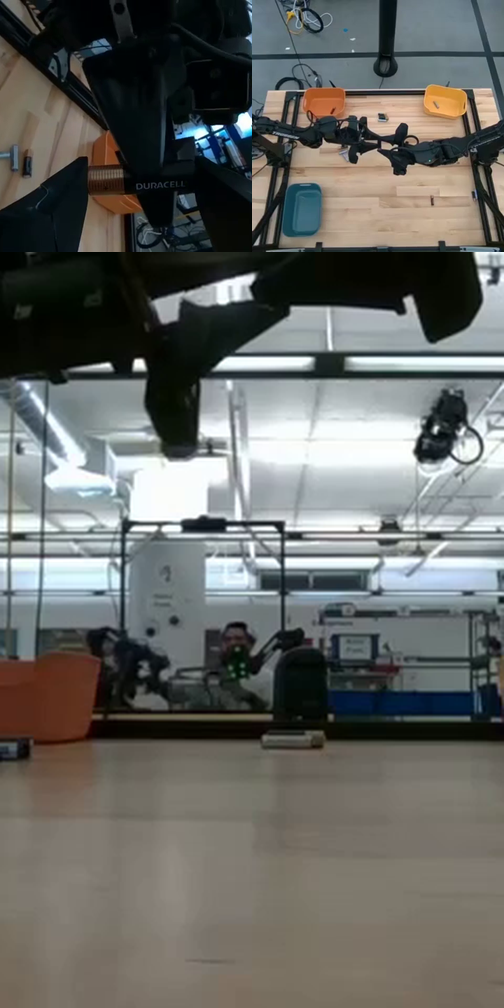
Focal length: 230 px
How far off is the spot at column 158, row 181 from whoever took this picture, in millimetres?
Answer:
98 millimeters
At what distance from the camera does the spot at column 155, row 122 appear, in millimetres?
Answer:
102 millimeters
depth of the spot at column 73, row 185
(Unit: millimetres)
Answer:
77 millimeters
